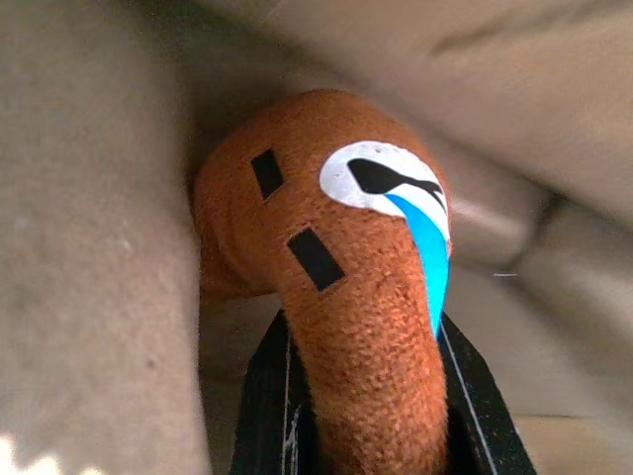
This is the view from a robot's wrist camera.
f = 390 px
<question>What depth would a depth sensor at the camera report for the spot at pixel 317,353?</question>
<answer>60 mm.</answer>
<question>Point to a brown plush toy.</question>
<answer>341,298</answer>
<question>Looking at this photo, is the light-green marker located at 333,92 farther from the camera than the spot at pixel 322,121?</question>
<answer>I can't find the light-green marker in this picture.</answer>
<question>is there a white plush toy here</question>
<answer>No.</answer>
